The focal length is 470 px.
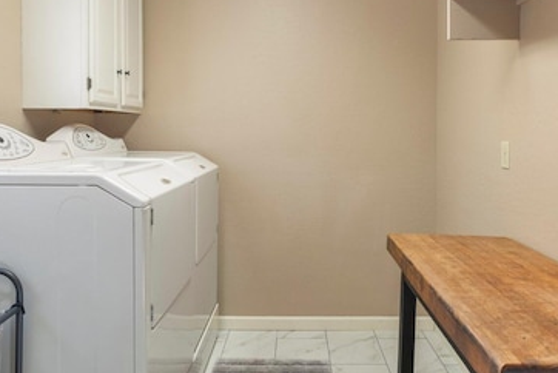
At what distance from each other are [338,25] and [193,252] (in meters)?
1.66

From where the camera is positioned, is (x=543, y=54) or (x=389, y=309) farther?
(x=389, y=309)

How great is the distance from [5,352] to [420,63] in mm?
2568

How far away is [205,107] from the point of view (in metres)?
2.99

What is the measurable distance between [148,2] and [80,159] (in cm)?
124

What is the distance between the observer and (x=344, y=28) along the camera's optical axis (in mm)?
2901

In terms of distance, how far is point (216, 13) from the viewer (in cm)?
291

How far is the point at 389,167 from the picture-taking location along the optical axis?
3006mm

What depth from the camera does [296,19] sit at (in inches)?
114

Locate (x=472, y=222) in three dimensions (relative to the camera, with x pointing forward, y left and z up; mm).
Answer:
(2419, -985, -175)

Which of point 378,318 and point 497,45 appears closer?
point 497,45

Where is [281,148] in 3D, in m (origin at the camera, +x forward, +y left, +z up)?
(3.02, -0.02, 0.25)

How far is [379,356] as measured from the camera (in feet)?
9.19

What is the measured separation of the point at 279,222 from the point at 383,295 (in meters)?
0.81

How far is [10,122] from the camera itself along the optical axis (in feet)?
7.09

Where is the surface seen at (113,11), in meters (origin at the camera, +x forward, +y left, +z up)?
(2.44, 0.88, 0.93)

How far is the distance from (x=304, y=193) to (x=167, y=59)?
4.02 feet

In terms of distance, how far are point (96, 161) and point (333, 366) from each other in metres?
1.66

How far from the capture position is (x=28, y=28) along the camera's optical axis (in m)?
2.20

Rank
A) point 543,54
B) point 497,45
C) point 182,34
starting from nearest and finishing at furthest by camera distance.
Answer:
point 543,54, point 497,45, point 182,34

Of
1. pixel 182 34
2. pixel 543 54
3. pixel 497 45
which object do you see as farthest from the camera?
pixel 182 34

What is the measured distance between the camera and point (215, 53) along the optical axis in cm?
295

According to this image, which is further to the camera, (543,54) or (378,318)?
(378,318)
